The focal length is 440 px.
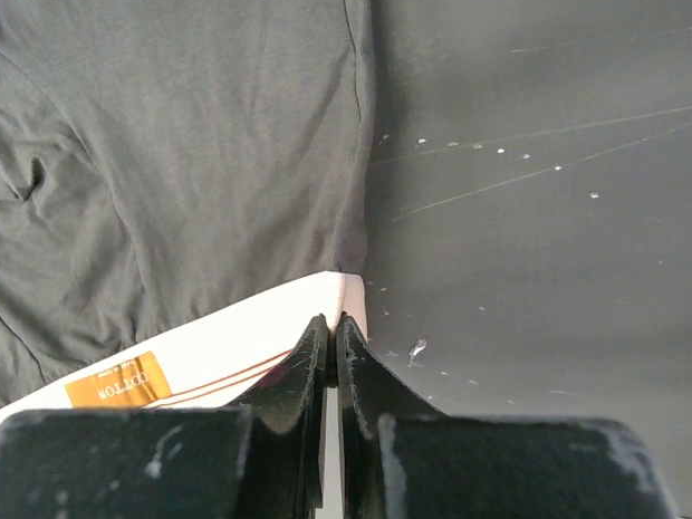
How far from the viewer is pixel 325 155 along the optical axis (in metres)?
0.167

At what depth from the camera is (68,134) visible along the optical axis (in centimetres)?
18.6

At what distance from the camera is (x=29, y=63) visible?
0.181 meters

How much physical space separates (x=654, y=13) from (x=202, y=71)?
0.154m

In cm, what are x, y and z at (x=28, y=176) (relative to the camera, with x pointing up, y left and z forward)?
(3.7, 14.4, 19.6)

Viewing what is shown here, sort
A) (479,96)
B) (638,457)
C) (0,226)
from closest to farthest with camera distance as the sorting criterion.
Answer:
1. (638,457)
2. (479,96)
3. (0,226)

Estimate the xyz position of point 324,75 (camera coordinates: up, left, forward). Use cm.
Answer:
(6.7, 0.8, 15.9)

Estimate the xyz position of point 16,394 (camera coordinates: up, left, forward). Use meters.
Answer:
(-0.073, 0.178, 0.232)

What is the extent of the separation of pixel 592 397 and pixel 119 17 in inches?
9.34

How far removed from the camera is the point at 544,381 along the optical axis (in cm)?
17.3

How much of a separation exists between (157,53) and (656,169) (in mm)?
186

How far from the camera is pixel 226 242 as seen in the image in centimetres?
18.5

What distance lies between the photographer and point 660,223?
150mm

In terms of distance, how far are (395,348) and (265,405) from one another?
114mm

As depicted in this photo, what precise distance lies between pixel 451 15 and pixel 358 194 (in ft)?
0.224

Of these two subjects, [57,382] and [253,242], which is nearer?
[253,242]

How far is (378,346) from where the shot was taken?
18.3 centimetres

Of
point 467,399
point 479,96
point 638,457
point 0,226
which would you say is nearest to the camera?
point 638,457

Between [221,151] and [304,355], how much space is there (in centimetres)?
10.6

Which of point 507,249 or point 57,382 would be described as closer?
point 507,249

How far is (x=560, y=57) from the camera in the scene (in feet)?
0.470

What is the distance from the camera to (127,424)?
3.3 cm

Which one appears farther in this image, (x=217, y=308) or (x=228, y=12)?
(x=217, y=308)
